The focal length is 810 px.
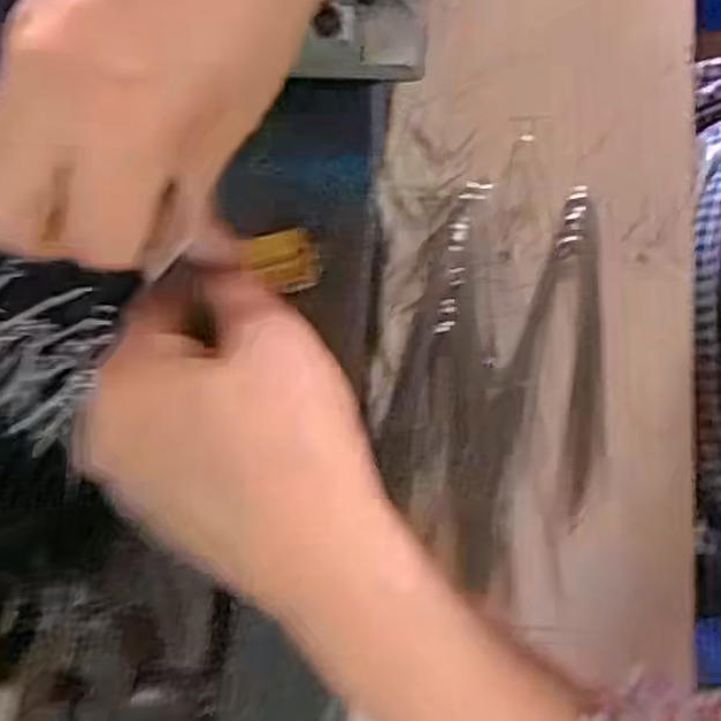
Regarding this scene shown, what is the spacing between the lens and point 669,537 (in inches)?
15.13

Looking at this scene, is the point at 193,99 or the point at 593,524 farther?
the point at 593,524

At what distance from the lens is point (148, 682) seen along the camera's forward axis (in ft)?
0.861

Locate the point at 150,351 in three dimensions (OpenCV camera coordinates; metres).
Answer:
(-0.057, -0.004, 0.242)

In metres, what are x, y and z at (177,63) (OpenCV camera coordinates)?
(-0.045, -0.076, 0.207)

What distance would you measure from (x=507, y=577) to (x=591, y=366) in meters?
0.108

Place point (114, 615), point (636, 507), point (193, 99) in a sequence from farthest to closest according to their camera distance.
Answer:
point (636, 507)
point (114, 615)
point (193, 99)

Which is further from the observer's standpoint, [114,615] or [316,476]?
[114,615]

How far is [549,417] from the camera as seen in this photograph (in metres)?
0.397

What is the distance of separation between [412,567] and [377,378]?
0.638 feet

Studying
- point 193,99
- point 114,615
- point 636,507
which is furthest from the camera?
point 636,507

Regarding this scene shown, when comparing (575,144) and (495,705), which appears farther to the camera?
(575,144)

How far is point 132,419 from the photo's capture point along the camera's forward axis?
0.782 feet

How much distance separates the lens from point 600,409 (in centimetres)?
39.5

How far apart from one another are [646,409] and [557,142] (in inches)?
5.73

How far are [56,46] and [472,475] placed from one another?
266 millimetres

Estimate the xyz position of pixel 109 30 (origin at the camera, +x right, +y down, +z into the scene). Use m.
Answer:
(-0.061, -0.082, 0.204)

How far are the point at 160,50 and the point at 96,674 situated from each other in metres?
0.177

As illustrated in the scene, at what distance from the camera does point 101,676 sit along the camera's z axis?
0.260 meters

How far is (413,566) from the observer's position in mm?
227

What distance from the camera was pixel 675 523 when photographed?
38.5 cm

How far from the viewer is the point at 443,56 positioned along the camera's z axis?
1.381 ft

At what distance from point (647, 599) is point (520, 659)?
17.8 cm
